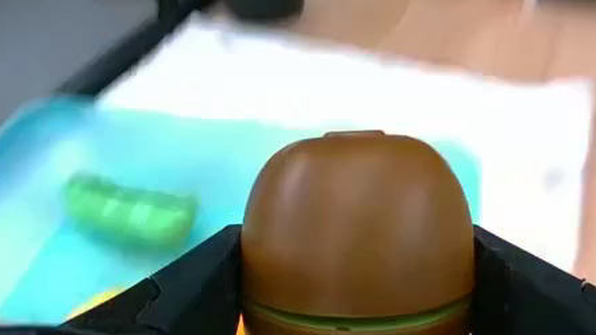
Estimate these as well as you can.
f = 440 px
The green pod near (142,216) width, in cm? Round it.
3 centimeters

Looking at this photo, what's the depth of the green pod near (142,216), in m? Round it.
0.24 meters

